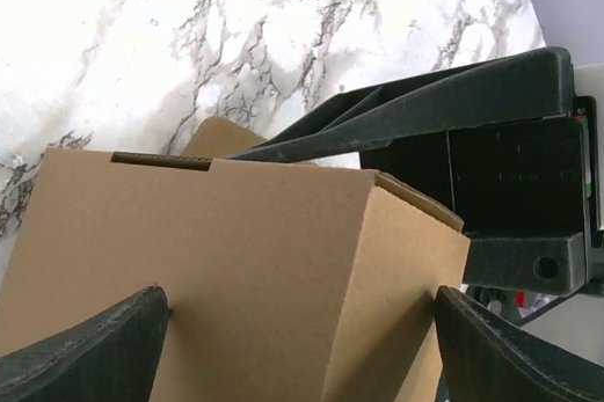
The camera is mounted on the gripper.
Measured left/right from the fingertips, the box @ <299, 256> sits 1 mm right.
